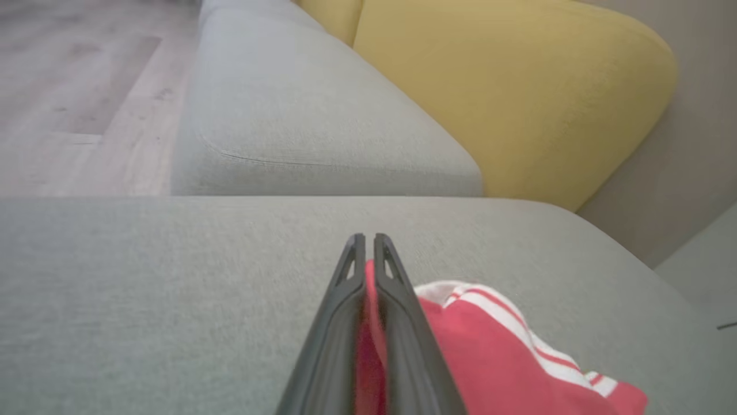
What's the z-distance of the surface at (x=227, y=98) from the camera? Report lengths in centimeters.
roughly 44.8 cm
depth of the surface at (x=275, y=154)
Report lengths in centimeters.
roughly 39.5 cm
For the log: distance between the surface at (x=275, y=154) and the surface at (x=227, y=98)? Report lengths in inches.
roughly 6.0 in
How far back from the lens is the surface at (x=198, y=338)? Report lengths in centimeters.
roughly 14.4 cm
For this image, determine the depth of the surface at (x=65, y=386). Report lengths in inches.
roughly 4.4 in
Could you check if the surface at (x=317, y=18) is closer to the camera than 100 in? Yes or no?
yes
